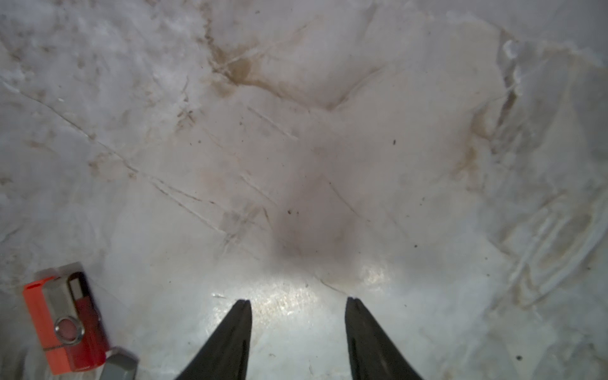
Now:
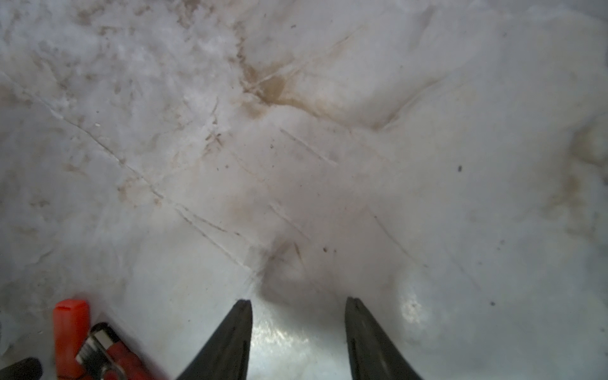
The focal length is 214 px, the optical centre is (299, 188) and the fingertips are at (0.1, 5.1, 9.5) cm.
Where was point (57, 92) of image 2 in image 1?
[9, 63]
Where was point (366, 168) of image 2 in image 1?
[322, 142]
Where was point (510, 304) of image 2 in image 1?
[428, 246]
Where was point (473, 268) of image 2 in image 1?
[402, 220]
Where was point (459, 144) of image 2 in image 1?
[394, 122]
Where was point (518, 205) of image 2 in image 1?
[435, 171]
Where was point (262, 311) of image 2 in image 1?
[236, 268]
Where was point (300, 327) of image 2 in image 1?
[269, 279]
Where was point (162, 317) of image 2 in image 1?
[144, 281]
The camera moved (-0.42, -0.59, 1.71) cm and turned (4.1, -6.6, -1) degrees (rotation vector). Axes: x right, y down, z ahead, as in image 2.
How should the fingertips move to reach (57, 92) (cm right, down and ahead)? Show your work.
Match in image 1: (9, 63)
Lens distortion: small
Corrected for the turn = (9, 63) rotated by (-4.1, 6.6, 1) degrees = (79, 93)
Shift in x = 79 - 57 = 22 px
Pixels from centre = 79 - 299 = -220 px
Depth = (focal length * move right - pixels from centre * move ahead) / shift = (214 * (-0.42) - (-220) * 1.71) / 22 = (-89.88 - (-376.2)) / 22 = 286.32 / 22 = 13.0 cm
Right of the camera: about -14.8 cm
Down from the camera: about -5.5 cm
Offset = (right, down, depth) - fingertips = (-14.8, -5.5, 13.0) - (0.1, 5.1, 9.5) = (-14.9, -10.6, 3.5) cm
If I closed now, would that point be between the fingertips? no
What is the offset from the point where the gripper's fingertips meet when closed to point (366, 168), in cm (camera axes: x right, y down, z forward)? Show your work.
Match in image 1: (322, 142)
Lens distortion: small
Corrected for the turn = (322, 142) rotated by (-4.1, 6.6, 1) degrees = (348, 158)
Shift in x = 348 - 366 = -18 px
Pixels from centre = 348 - 299 = 49 px
Depth = (focal length * move right - pixels from centre * move ahead) / shift = (214 * (-0.42) - 49 * 1.71) / (-18) = (-89.88 - 83.79) / (-18) = -173.67 / (-18) = 9.6 cm
Right of the camera = (x - centre x) * depth / focal length = (366 - 299) * 9.6 / 214 = 3.0 cm
Down from the camera = (y - centre y) * depth / focal length = (168 - 188) * 9.6 / 214 = -0.9 cm
Offset = (right, down, depth) - fingertips = (3.0, -0.9, 9.6) - (0.1, 5.1, 9.5) = (2.9, -6.0, 0.1) cm
If I closed now, would that point be between the fingertips? no
